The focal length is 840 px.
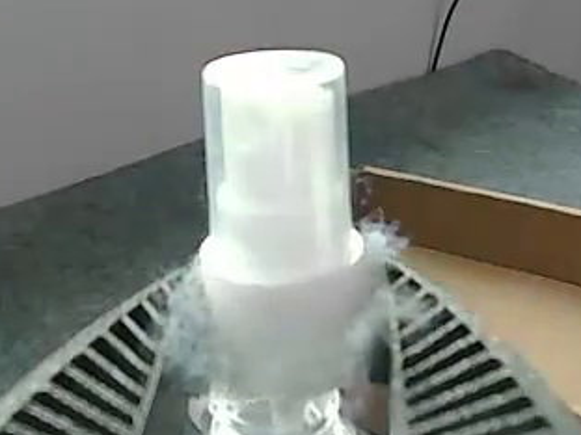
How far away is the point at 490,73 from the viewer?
76.7 centimetres

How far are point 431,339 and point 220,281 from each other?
2.9 centimetres

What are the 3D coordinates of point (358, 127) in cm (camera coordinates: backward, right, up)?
(-65.7, 5.3, 7.1)

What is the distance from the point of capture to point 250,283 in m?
0.116

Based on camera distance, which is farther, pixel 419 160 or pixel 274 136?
pixel 419 160

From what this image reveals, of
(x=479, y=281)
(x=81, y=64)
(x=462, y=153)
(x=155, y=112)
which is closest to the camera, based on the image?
(x=479, y=281)

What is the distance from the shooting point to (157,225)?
521 millimetres

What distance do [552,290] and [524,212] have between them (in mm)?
46

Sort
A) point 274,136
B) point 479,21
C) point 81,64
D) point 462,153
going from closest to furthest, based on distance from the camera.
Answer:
point 274,136, point 81,64, point 462,153, point 479,21

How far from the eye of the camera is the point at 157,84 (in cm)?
55.9

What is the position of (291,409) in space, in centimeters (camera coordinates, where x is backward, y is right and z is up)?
(-12.5, 0.0, -2.8)

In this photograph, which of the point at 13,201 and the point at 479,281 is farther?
the point at 13,201

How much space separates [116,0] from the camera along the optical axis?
0.513m

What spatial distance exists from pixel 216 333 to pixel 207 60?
480mm

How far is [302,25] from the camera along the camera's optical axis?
0.622 metres

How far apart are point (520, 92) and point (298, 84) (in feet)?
2.155

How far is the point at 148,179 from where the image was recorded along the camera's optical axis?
22.65 inches

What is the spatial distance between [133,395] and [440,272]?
1.217ft

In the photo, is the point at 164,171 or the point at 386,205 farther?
the point at 164,171

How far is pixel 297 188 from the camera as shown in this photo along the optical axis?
0.363 feet

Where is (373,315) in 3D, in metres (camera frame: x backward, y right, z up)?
(-0.118, 0.011, -0.013)

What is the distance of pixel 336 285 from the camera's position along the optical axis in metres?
0.116

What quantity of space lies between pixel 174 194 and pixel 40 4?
0.151m
